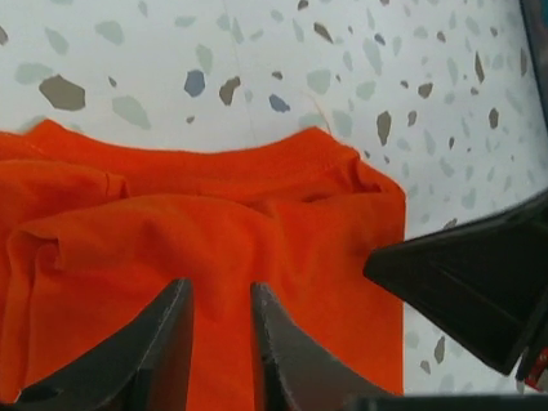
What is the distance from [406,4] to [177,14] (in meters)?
0.196

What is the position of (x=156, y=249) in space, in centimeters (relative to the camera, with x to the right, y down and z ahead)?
(-4.9, 1.8, 20.8)

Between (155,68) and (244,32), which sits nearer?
(155,68)

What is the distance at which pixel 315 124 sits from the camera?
1.056 ft

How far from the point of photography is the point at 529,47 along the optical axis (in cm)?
48.5

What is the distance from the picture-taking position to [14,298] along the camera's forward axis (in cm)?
18.9

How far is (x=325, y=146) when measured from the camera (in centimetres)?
31.4

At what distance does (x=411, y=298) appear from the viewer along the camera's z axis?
24.9cm

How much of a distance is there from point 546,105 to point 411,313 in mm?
266

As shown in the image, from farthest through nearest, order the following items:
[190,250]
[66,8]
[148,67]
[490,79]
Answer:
[490,79], [148,67], [66,8], [190,250]

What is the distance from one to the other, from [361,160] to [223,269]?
14.2 centimetres

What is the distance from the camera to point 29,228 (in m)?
0.185

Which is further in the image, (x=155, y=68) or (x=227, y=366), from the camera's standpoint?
(x=155, y=68)

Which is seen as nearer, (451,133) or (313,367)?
(313,367)

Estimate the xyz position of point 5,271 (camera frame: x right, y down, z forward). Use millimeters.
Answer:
(-108, 27, 196)

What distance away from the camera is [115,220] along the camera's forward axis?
19.4 centimetres

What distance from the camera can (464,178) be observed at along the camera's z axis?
0.411 metres

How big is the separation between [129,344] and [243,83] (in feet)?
0.726

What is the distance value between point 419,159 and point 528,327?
0.621ft

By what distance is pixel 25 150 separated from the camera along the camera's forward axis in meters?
0.212

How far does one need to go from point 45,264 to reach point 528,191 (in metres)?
0.424

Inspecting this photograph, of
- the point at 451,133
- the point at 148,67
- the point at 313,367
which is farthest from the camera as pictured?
the point at 451,133

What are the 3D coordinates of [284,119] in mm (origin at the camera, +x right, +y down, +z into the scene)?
(6, -52, 307)
